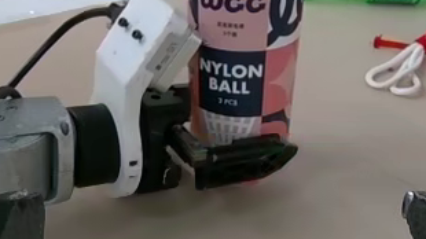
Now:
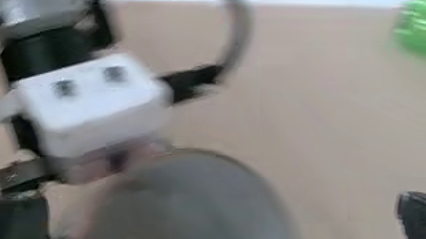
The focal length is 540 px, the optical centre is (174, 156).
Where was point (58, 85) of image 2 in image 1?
moved
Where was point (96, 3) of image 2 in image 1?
moved
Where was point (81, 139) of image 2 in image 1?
moved
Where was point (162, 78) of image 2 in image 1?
moved
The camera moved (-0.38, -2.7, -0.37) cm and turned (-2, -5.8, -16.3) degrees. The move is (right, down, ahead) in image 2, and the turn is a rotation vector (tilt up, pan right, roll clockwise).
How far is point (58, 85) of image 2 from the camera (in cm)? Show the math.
In image 1: it moved, so can't triangulate
Depth by eye ≈ 20.3 cm
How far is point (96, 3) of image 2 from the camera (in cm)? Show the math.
In image 1: it moved, so can't triangulate
Depth by eye ≈ 26.4 cm
